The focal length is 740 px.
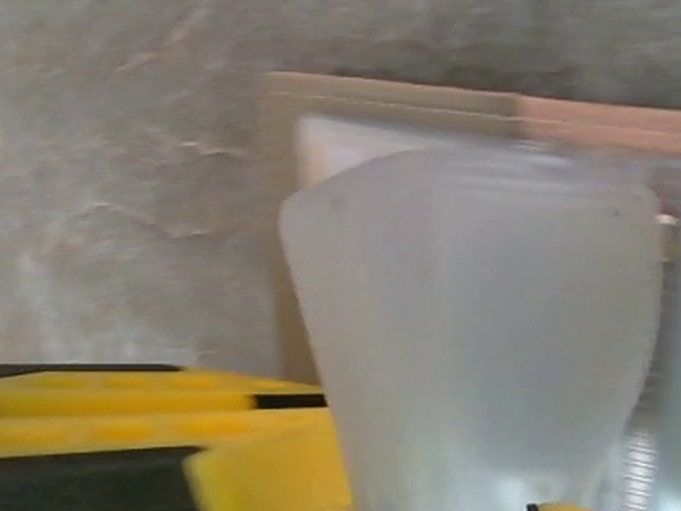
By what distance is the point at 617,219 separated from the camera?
9.9 cm

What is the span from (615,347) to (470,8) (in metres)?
0.056

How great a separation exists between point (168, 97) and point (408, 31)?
7.8cm

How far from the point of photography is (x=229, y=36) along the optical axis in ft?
0.523

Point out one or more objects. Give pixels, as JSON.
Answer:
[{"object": "bowed frosted sleeve", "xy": [470, 361]}]

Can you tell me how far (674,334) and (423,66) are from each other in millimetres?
59

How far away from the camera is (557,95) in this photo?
104 millimetres

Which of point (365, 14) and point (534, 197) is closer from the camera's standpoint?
point (534, 197)

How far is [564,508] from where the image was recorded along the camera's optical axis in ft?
0.272

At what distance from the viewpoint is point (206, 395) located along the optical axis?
0.137m

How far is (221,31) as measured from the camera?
0.161 meters

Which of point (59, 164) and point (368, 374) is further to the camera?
point (59, 164)

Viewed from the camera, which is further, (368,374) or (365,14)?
(365,14)

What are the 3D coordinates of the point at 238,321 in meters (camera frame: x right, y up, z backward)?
(-0.024, -0.016, -0.183)

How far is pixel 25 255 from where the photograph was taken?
0.276m

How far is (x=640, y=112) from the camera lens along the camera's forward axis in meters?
0.095

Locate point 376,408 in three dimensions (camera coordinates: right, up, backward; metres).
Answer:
(0.005, -0.021, -0.103)

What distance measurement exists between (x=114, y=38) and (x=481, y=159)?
12.0 cm
